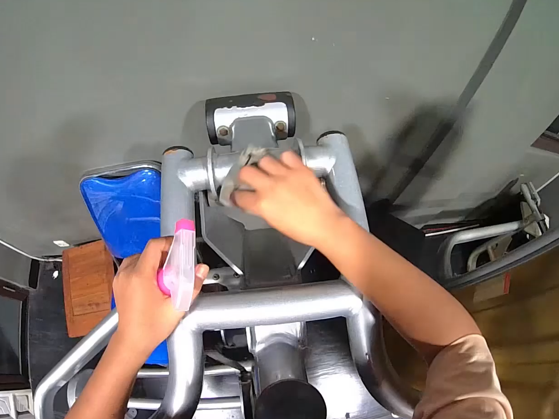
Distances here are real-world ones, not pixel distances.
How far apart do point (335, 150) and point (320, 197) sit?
0.109 m

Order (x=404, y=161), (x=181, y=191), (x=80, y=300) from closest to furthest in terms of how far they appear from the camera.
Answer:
(x=181, y=191) < (x=404, y=161) < (x=80, y=300)

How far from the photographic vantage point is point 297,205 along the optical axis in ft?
1.086

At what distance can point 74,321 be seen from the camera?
97.2cm

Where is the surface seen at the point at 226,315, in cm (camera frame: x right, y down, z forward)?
(-6.5, 13.3, 32.8)

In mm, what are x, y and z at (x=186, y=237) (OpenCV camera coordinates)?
(-89, 26, 257)

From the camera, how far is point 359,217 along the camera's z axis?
1.261 ft

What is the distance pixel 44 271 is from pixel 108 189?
1.272 meters

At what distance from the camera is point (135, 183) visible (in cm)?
73.0

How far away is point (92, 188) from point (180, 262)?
0.678m

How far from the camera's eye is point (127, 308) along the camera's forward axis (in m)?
0.250

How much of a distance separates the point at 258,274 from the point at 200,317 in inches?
19.00

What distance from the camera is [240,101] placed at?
0.518 metres

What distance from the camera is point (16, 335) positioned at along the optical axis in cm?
103.1

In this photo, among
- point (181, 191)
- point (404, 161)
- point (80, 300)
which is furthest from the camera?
point (80, 300)

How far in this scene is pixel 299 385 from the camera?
9.96 inches

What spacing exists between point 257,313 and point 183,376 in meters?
0.133

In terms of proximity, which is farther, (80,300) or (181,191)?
(80,300)

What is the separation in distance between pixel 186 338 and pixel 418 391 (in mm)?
330

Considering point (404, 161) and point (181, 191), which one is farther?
point (404, 161)

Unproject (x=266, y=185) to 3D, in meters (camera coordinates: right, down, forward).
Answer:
(-0.015, -0.028, 0.331)

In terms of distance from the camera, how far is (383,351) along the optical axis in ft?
1.055
